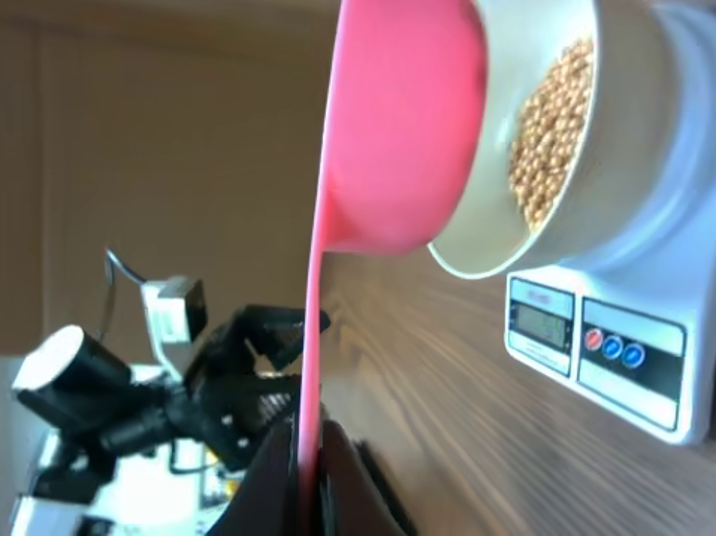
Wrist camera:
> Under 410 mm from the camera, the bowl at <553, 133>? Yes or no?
Yes.
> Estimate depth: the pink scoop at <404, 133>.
110 mm.
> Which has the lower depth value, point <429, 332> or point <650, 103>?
Point <650, 103>.
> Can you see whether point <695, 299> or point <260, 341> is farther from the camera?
Point <260, 341>.
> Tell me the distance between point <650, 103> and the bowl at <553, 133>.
72 mm.
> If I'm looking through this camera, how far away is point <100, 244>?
943 mm.
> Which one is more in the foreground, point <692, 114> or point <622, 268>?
Point <692, 114>.
